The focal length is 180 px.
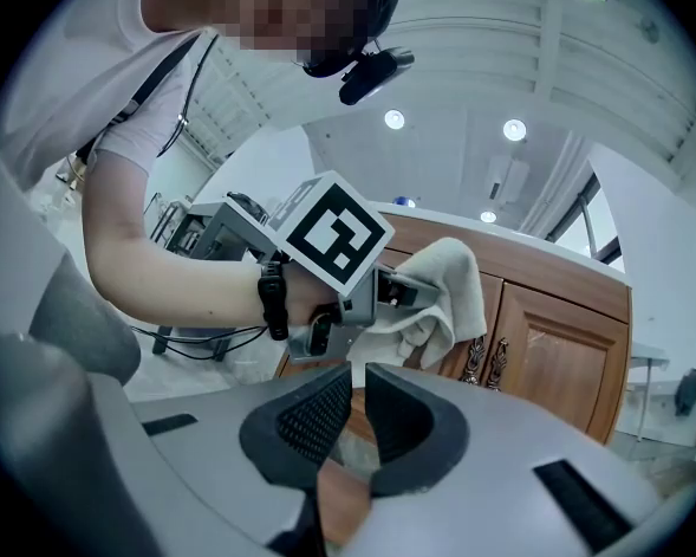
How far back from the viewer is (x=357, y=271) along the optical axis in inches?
5.22

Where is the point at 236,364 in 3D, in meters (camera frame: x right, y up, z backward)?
(-0.611, -0.474, -0.842)

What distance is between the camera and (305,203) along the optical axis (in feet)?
0.365

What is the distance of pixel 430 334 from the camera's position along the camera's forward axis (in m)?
0.207

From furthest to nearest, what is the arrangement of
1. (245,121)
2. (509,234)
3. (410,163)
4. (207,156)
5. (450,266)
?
(410,163) > (207,156) > (245,121) > (509,234) > (450,266)

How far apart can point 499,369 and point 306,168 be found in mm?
5135

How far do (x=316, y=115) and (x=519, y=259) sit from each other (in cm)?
301.7

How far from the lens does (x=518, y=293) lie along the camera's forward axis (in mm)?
193

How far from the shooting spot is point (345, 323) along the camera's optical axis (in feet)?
0.490

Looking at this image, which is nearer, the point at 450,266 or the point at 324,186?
the point at 324,186

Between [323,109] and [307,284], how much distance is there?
290.6cm

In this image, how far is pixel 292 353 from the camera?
0.170 m

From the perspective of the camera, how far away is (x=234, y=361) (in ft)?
2.802

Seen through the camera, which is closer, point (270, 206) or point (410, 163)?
point (270, 206)

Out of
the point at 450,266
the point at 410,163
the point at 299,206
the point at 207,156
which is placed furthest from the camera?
the point at 410,163

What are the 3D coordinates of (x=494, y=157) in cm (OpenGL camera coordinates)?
(405.4, 335.6, -342.2)

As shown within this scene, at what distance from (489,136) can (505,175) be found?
1.410 metres

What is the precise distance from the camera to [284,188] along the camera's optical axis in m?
3.791

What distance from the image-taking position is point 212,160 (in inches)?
150.05

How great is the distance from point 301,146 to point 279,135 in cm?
86.6

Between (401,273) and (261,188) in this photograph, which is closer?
(401,273)

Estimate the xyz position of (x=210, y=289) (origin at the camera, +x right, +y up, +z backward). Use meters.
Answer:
(-0.119, -0.010, -0.134)

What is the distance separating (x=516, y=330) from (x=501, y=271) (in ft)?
0.294
